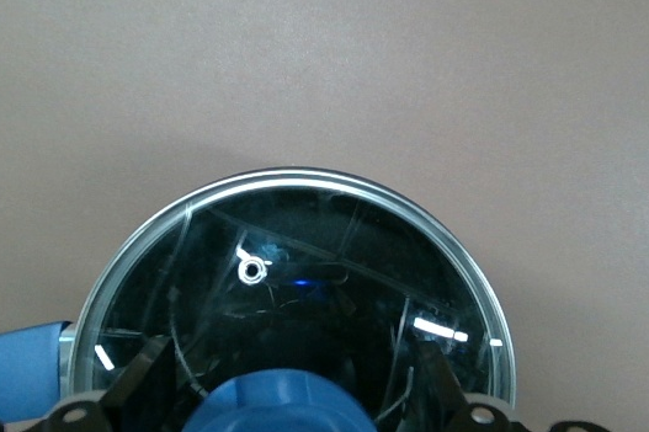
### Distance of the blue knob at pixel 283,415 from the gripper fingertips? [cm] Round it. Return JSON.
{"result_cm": 3}

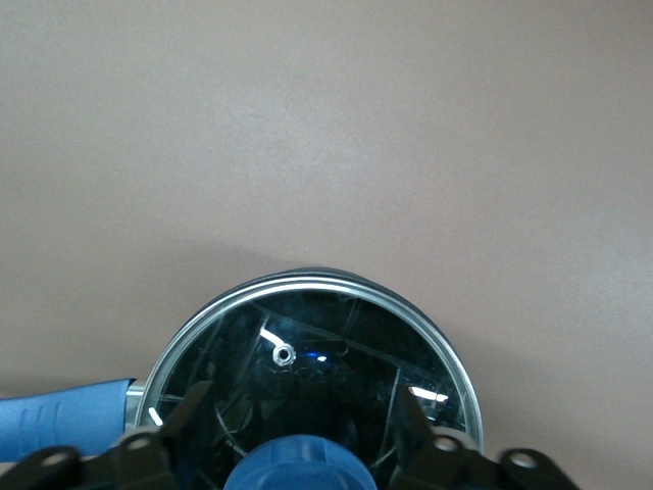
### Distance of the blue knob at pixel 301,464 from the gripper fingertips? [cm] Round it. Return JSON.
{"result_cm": 3}

